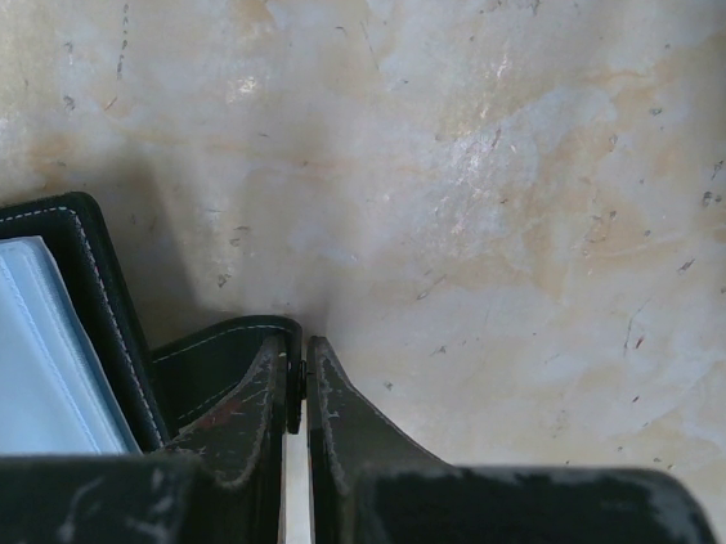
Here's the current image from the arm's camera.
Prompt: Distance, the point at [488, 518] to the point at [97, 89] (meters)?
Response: 0.124 m

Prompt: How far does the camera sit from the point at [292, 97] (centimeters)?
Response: 12.5 cm

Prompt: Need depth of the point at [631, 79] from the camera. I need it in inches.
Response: 5.0 in

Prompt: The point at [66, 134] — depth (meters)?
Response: 0.124 m

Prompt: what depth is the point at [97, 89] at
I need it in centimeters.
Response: 12.1 cm

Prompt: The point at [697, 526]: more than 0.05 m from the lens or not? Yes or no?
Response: no

